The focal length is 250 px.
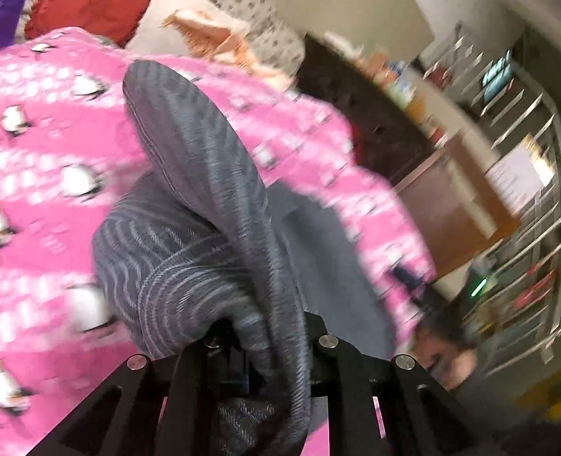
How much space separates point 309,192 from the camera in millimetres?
466

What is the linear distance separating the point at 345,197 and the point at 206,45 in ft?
2.023

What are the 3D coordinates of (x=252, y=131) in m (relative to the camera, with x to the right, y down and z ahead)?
(-0.047, -0.169, 0.413)

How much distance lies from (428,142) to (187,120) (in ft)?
3.275

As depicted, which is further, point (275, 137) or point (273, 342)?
point (275, 137)

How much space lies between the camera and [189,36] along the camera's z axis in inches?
22.09

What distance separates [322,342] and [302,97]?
2.702 ft

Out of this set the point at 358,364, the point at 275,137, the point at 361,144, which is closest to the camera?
the point at 358,364

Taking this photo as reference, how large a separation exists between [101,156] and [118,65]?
200mm

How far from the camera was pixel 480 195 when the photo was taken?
65.8 centimetres

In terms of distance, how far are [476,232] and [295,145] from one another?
0.685m

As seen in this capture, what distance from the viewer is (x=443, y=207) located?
74.2 cm

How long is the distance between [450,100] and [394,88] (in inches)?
43.25

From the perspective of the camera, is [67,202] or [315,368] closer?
[315,368]

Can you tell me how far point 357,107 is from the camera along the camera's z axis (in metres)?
1.044

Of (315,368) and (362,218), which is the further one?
(362,218)

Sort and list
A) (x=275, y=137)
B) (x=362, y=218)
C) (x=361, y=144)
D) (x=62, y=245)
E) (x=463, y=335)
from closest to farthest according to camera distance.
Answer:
(x=62, y=245) → (x=463, y=335) → (x=275, y=137) → (x=362, y=218) → (x=361, y=144)

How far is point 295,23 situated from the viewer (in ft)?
3.602

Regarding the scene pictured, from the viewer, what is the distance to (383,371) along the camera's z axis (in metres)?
0.070

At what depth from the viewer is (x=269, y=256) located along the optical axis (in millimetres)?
86

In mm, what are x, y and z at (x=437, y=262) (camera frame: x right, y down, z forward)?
(555, 116, 757)

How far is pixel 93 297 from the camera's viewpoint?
158 mm

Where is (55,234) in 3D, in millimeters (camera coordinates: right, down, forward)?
(-202, 4, 158)
